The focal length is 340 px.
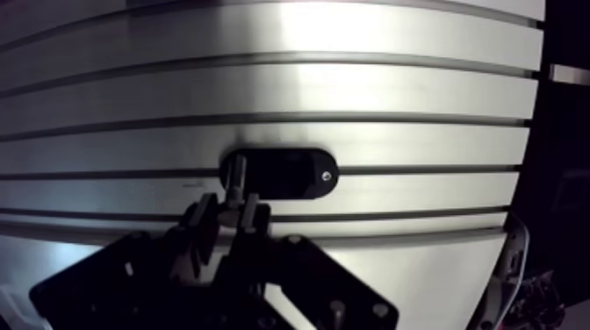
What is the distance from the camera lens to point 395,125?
28.0 centimetres

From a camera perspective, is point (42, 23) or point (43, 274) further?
point (43, 274)

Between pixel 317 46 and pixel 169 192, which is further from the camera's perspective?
pixel 169 192

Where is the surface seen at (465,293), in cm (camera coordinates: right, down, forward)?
(21.6, 14.8, 35.8)

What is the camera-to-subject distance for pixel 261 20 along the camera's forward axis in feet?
0.79

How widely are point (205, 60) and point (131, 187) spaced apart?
14.6 cm

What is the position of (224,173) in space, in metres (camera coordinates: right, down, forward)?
(-0.059, -0.001, 0.291)

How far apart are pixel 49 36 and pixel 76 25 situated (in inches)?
1.41

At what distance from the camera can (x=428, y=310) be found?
1.213 feet

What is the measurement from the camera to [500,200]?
12.37 inches

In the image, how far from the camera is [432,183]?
1.003 ft

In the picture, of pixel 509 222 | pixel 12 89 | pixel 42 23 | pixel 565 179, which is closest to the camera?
pixel 42 23

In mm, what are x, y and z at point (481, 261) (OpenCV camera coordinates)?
(220, 102, 336)

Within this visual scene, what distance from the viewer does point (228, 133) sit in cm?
28.4

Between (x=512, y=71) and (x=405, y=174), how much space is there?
14.9cm

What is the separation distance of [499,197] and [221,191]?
28.9cm

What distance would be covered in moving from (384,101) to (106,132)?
0.829 ft

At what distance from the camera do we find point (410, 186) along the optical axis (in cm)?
30.6

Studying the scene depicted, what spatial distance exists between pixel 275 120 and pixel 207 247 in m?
0.15

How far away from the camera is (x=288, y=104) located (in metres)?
0.27

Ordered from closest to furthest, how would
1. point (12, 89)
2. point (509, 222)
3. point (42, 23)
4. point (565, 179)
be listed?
point (42, 23) < point (12, 89) < point (509, 222) < point (565, 179)

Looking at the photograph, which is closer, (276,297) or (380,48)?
(380,48)

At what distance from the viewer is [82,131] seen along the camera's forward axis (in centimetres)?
28.3
